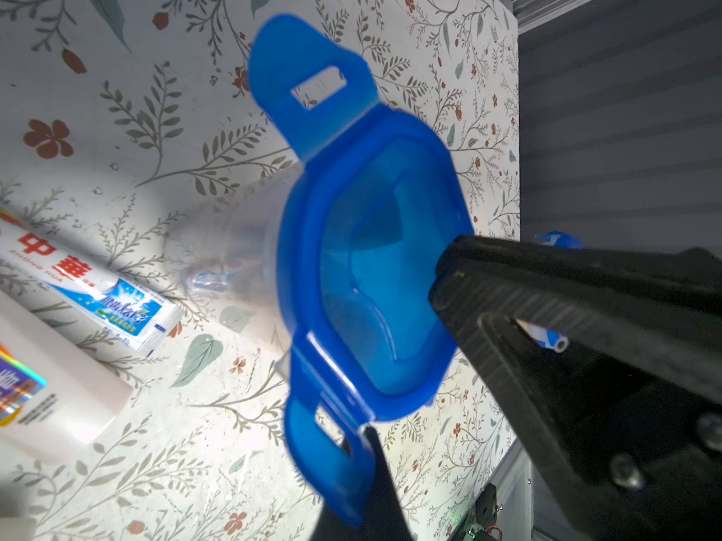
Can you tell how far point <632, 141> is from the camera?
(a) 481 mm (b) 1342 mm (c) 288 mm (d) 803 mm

a

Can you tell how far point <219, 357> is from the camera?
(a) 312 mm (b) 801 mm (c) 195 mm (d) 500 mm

c

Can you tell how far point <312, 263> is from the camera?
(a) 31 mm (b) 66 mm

b

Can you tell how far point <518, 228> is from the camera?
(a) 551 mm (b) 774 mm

a

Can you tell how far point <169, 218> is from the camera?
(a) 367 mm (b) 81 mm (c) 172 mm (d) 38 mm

c

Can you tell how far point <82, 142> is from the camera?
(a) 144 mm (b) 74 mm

a

